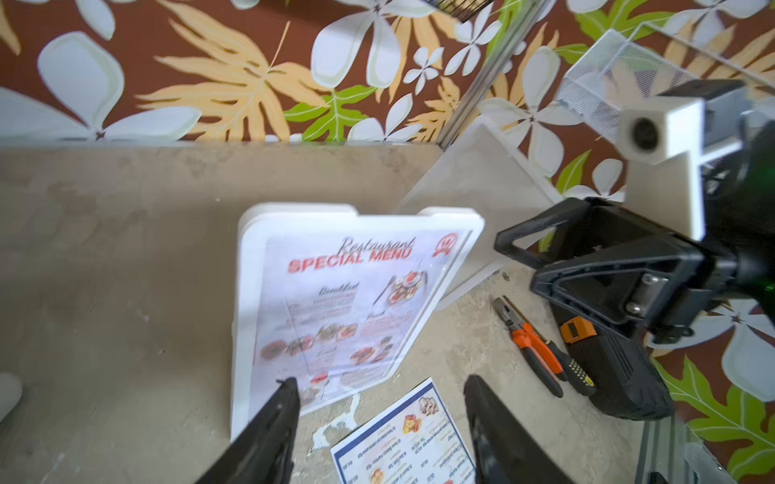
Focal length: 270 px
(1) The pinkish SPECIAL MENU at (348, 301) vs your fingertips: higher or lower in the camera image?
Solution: higher
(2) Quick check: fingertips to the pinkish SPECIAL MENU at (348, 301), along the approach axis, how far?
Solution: ~8.4 centimetres
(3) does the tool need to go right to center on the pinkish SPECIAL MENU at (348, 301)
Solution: no
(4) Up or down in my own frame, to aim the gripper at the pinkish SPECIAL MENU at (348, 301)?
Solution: down
